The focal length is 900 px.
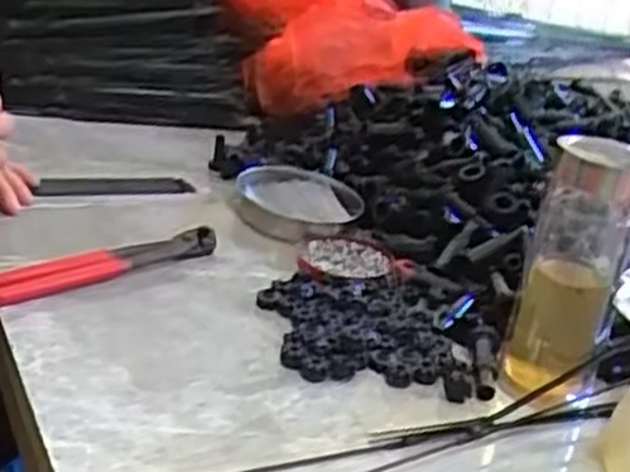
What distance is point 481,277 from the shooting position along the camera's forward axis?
2.406 feet

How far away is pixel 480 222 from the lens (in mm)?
779

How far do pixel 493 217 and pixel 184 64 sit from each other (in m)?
0.509

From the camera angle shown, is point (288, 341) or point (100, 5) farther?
point (100, 5)

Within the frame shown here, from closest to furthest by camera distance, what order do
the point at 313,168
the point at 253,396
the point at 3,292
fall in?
the point at 253,396, the point at 3,292, the point at 313,168

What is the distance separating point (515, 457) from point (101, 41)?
2.371 ft

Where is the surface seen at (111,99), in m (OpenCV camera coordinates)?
(-0.243, -0.164, 1.065)

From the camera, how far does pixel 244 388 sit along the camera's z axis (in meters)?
0.585

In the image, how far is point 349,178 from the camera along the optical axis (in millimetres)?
890

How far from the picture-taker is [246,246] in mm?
804

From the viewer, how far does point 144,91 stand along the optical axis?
42.92 inches

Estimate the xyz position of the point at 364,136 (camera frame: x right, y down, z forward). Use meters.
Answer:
(0.054, -0.108, 0.980)

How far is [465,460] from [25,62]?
2.767 ft

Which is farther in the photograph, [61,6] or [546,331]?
[61,6]

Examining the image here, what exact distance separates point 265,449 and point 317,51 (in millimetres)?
698

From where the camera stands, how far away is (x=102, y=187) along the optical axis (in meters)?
0.853

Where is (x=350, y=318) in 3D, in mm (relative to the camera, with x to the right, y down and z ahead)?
(26, 61, 660)

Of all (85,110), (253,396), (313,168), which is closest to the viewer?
(253,396)

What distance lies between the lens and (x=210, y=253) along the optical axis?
756 millimetres

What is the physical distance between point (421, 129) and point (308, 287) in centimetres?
33.7

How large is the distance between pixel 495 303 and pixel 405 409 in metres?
0.128

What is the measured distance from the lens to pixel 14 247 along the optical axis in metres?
0.786

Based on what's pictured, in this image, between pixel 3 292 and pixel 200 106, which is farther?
pixel 200 106
